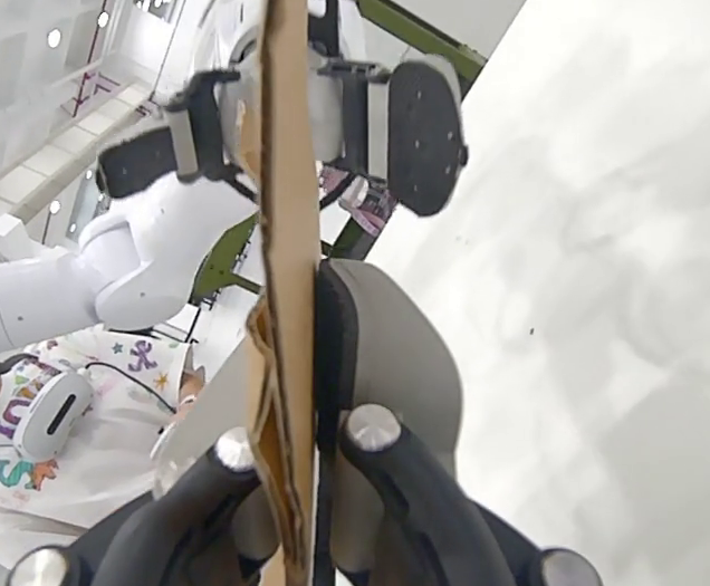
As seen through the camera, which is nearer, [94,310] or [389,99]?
[389,99]

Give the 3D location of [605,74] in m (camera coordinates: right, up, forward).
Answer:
(0.170, 0.150, 0.362)

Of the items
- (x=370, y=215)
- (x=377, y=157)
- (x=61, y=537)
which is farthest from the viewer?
(x=370, y=215)

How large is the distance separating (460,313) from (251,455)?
36.3 centimetres

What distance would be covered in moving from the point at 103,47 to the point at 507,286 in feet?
23.305

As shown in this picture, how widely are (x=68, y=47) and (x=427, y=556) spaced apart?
7.290m

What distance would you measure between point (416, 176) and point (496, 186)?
0.267 m

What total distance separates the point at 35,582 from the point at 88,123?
7015 millimetres

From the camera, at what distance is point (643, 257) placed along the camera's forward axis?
274 mm

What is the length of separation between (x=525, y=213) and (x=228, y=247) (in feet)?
2.662

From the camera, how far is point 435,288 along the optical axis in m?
0.485

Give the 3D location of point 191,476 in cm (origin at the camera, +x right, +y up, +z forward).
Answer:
(-2.5, -2.7, 7.8)

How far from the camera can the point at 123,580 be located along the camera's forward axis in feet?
0.204

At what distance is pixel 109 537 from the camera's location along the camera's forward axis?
72mm

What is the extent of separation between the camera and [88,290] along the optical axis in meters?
0.541

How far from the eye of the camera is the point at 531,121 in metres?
0.432

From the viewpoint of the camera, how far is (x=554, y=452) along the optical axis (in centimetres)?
28.4

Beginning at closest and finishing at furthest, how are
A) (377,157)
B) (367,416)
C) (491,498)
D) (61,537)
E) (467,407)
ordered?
(367,416) → (377,157) → (491,498) → (467,407) → (61,537)

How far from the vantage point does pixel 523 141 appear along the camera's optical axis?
0.437 metres

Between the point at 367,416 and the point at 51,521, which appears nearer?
the point at 367,416

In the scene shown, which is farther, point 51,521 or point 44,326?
point 51,521

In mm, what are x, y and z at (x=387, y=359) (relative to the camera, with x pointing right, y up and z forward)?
(6, -12, 102)

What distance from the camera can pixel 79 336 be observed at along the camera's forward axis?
0.941m
